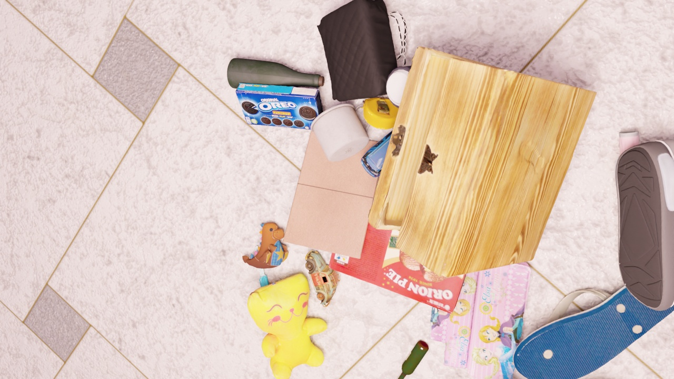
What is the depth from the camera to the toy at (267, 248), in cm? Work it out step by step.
Opposite edges: (275, 223), (251, 265)
Real span parallel to the image plane ≈ 9.7 cm
Span in the image = √((275 − 251)² + (265 − 223)²) = 48 px
Focal length ≈ 480 px
Distance from the camera = focal length × real span ÷ span in the image = 480 × 9.7 ÷ 48 = 97.0 cm
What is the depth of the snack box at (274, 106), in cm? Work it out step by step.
Opposite edges: (239, 103), (322, 109)
Real span parallel to the image plane ≈ 14.9 cm
Span in the image = √((322 − 239)² + (109 − 103)²) = 83 px
Distance from the camera = focal length × real span ÷ span in the image = 480 × 14.9 ÷ 83 = 86.2 cm
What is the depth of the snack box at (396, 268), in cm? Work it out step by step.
Opposite edges: (331, 254), (457, 301)
Real span parallel to the image plane ≈ 23.8 cm
Span in the image = √((457 − 331)² + (301 − 254)²) = 134 px
Distance from the camera = focal length × real span ÷ span in the image = 480 × 23.8 ÷ 134 = 85.3 cm
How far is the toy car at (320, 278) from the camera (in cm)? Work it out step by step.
Opposite edges: (309, 251), (328, 303)
Real span parallel to the image plane ≈ 10.8 cm
Span in the image = √((328 − 309)² + (303 − 251)²) = 55 px
Distance from the camera = focal length × real span ÷ span in the image = 480 × 10.8 ÷ 55 = 94.3 cm
